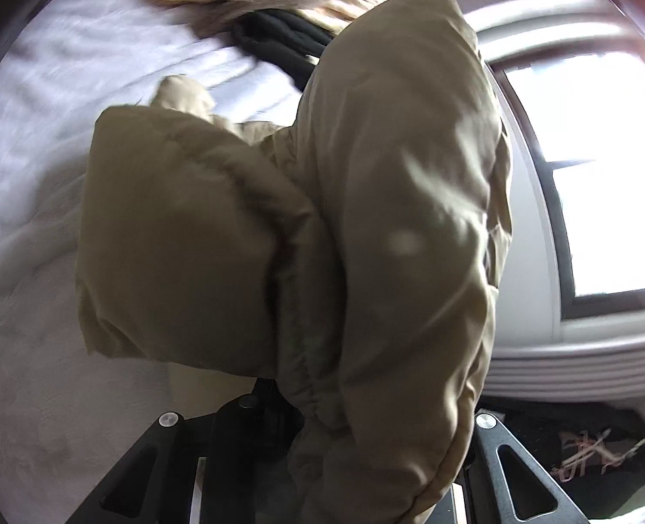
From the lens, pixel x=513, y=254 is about 33.7 inches away.
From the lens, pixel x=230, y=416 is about 3.0 inches away.
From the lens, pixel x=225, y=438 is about 2.6 inches away.
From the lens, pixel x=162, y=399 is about 8.8 inches away.
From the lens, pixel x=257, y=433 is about 2.9 inches away.
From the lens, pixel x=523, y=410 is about 26.3 inches away.
